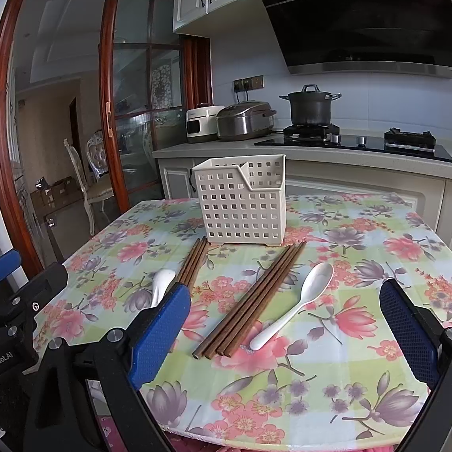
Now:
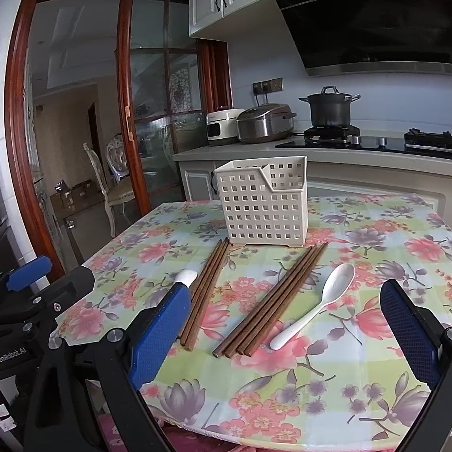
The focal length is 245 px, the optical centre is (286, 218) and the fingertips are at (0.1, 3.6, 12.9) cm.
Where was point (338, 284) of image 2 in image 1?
[317, 284]
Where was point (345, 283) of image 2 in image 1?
[324, 282]
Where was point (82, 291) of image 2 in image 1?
[57, 288]
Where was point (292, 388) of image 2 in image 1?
[274, 389]
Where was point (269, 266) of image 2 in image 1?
[248, 265]
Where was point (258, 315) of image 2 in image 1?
[237, 315]
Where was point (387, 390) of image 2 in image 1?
[369, 389]
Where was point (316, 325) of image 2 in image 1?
[295, 325]
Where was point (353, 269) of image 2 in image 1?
[332, 268]
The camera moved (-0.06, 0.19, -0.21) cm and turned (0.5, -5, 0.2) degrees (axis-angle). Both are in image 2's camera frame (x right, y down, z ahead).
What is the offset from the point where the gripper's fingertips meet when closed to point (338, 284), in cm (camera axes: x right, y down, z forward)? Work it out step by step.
In image 1: (317, 284)
Lens distortion: small
Without the rotation = (317, 284) rotated by (-0.5, 5, -0.2) degrees = (339, 287)
Parallax in y = 287 - 284 = 3 px, too small to triangulate
Depth ≈ 31.8 cm
Right of the camera ≈ 7.1 cm
Down from the camera ≈ 9.0 cm
Offset = (right, down, depth) - fingertips = (7.1, 9.0, 31.8) - (0.1, 3.6, 12.9) = (7.0, 5.4, 18.9) cm
Between the fingers? no
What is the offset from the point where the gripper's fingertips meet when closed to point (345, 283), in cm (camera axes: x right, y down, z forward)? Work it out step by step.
In image 1: (324, 282)
Lens distortion: small
Without the rotation = (324, 282) rotated by (-0.5, 5, -0.2) degrees = (347, 285)
Parallax in x = 347 - 345 = 2 px, too small to triangulate
Depth ≈ 31.4 cm
Right of the camera ≈ 7.9 cm
Down from the camera ≈ 8.7 cm
Offset = (right, down, depth) - fingertips = (7.9, 8.7, 31.4) - (0.1, 3.6, 12.9) = (7.8, 5.1, 18.5) cm
Between the fingers? no
